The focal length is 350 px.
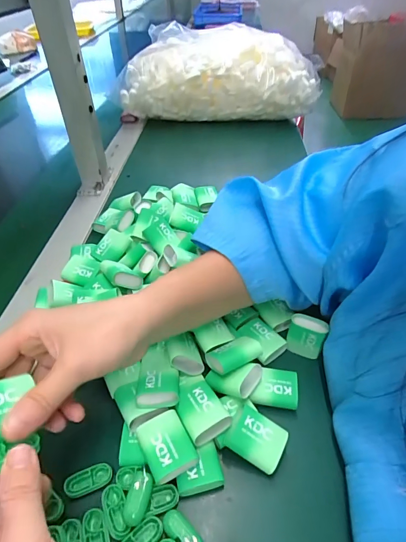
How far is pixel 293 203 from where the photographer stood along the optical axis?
30.2cm

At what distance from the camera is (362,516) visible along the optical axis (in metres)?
0.222

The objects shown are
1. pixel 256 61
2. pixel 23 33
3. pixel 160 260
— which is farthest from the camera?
pixel 23 33

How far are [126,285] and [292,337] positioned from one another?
17.5cm

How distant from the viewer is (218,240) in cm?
31.0

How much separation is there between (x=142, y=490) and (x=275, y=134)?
29.56 inches

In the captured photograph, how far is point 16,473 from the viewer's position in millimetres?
181

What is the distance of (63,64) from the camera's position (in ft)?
1.536

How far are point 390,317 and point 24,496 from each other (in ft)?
0.774

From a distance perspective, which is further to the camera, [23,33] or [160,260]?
[23,33]

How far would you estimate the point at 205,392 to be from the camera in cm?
28.7

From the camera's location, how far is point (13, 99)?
1.072m

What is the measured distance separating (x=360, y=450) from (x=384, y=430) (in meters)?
0.023

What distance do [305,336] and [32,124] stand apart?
1.238 metres

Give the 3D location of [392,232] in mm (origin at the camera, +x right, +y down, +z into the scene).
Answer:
(125, -25, 232)

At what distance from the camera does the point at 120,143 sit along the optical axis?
0.725 m

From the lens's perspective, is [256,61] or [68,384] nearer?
[68,384]

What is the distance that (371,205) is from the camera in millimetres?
248

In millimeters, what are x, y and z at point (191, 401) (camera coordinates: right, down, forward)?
(-10, 105, 282)

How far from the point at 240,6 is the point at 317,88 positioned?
191.0 cm

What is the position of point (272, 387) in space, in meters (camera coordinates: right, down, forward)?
(0.061, 0.102, 0.306)

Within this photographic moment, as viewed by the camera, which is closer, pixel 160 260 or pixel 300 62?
pixel 160 260

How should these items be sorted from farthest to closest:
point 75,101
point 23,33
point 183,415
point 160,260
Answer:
point 23,33 → point 75,101 → point 160,260 → point 183,415
